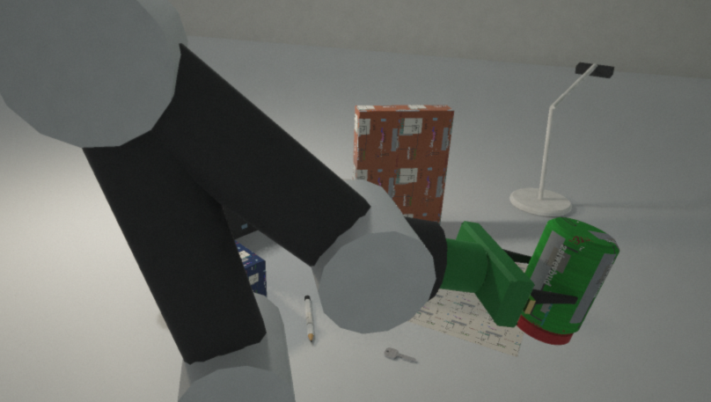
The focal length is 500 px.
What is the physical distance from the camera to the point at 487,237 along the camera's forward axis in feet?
1.766

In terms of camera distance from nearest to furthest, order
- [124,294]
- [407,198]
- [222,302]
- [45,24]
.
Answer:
[45,24] < [222,302] < [124,294] < [407,198]

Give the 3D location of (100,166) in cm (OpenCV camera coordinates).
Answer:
(-18.4, -2.5, 35.8)

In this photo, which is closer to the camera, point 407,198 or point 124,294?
point 124,294

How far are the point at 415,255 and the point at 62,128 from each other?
0.922 feet

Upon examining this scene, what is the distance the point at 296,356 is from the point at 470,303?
0.339 m

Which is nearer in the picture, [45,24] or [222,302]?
[45,24]

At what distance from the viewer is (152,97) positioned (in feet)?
1.053

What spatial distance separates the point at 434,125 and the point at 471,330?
0.436 metres

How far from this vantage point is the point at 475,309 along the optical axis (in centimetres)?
90.1

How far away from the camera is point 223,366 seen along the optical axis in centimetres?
42.7

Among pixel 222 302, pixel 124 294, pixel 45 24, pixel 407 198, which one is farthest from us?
pixel 407 198

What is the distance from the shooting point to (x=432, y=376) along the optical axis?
745 mm

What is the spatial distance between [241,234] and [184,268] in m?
0.719

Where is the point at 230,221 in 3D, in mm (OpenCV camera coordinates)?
(-268, 44, 1070)

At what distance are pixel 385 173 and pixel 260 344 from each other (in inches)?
26.39

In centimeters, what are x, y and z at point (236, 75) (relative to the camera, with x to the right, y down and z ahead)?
(-66.3, -70.0, 277.2)

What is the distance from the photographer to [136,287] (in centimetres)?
92.0

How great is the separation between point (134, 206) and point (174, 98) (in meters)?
0.088

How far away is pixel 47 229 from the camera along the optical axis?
3.625 ft

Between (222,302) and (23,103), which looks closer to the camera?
(23,103)

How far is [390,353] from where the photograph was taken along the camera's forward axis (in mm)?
782

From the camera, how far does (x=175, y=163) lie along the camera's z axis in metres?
0.368
